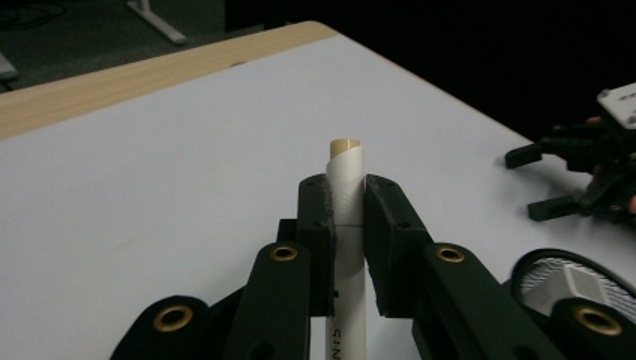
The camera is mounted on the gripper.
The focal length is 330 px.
- the point at <624, 180> distance to camera: 12 inches
- direct distance the point at <267, 75>–the point at <344, 56>: 6 inches
- the point at <455, 176> vs the pen nearer: the pen
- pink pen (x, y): not visible
